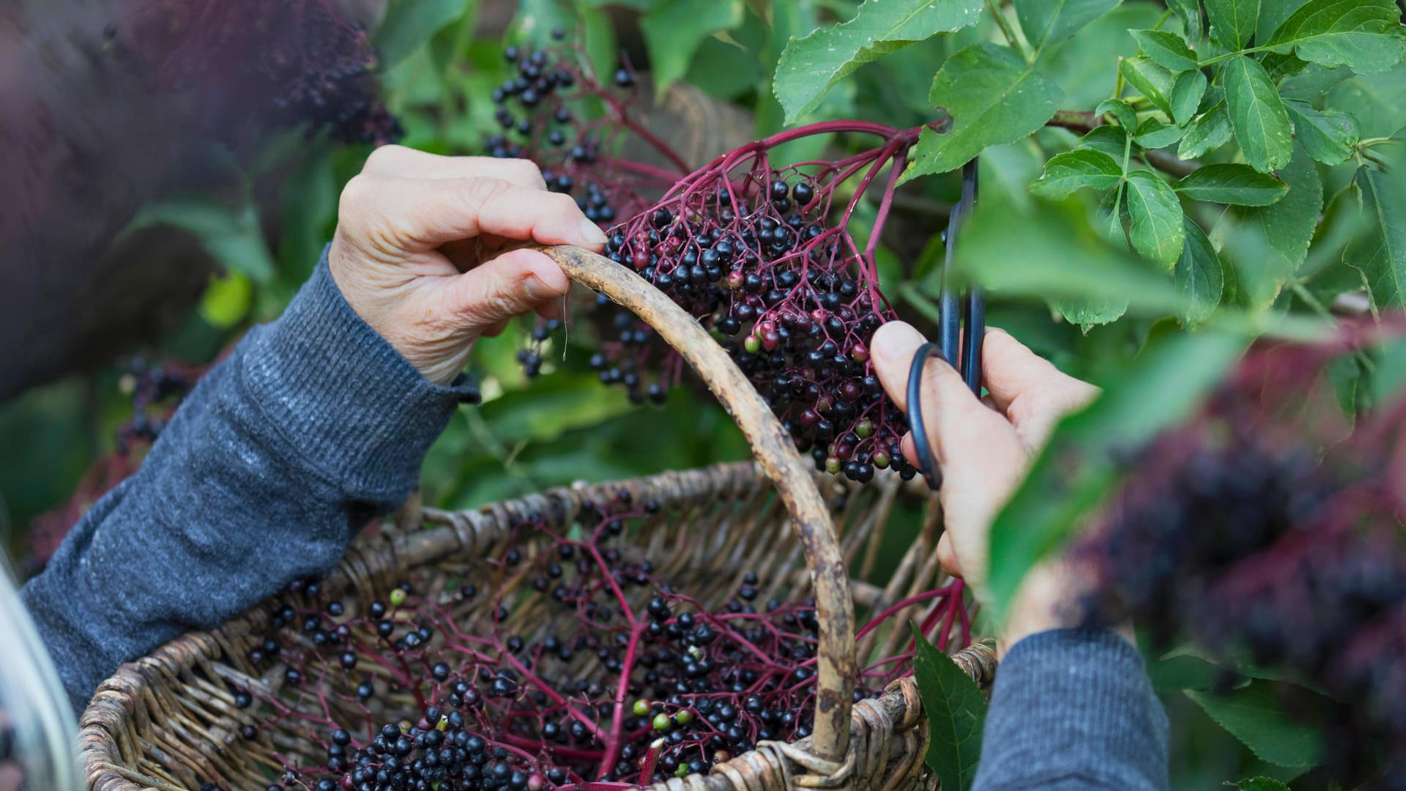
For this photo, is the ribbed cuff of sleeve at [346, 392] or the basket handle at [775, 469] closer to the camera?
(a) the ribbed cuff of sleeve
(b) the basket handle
(b)
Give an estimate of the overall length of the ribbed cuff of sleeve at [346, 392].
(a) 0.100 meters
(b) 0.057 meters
(a)
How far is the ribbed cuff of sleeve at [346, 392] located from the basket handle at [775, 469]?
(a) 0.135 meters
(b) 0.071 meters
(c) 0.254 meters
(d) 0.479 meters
(c)
